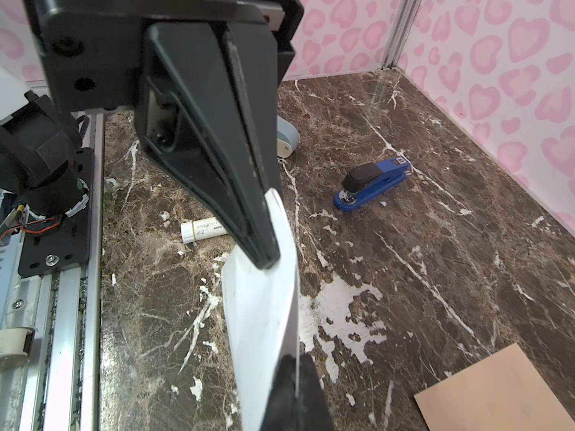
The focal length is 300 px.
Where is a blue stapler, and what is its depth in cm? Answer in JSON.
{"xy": [374, 177], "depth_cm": 45.3}
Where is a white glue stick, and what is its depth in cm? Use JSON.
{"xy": [205, 228], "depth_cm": 39.5}
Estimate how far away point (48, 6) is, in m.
0.076
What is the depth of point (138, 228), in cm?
40.7
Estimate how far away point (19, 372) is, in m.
0.290
